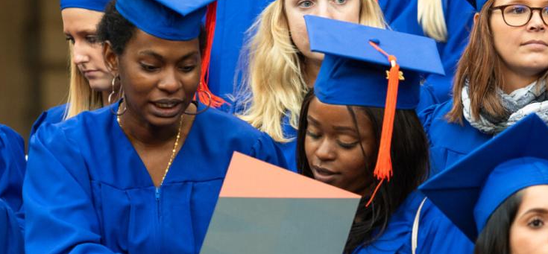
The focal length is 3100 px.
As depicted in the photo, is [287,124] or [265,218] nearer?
[265,218]

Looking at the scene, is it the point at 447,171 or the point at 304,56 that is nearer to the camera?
the point at 447,171

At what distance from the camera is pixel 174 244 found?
30.4 ft

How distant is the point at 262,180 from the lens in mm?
8292

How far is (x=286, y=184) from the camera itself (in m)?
8.29

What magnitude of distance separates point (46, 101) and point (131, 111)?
29.7 feet

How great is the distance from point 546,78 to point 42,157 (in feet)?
6.34

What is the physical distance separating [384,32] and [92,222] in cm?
117

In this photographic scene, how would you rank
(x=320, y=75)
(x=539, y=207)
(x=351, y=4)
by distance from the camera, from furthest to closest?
(x=351, y=4) → (x=320, y=75) → (x=539, y=207)

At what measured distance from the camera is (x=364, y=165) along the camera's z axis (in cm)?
933

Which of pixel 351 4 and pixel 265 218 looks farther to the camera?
pixel 351 4

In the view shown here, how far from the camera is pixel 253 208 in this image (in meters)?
8.21

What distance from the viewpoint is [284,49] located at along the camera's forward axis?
37.1ft

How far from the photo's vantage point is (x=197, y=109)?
9692 millimetres

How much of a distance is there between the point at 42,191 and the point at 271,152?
30.8 inches

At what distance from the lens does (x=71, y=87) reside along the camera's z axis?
11803 millimetres

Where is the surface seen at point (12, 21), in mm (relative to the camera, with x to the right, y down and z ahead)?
(-1551, -627, 18422)

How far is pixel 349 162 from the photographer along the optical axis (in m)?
9.29

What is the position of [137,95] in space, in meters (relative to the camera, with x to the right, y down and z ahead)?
(-0.41, -0.09, 9.27)

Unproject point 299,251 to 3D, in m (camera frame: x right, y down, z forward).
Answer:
(0.07, 0.33, 8.14)

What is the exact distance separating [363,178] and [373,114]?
20 centimetres

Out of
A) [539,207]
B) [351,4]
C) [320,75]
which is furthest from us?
[351,4]

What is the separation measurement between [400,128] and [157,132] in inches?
29.3
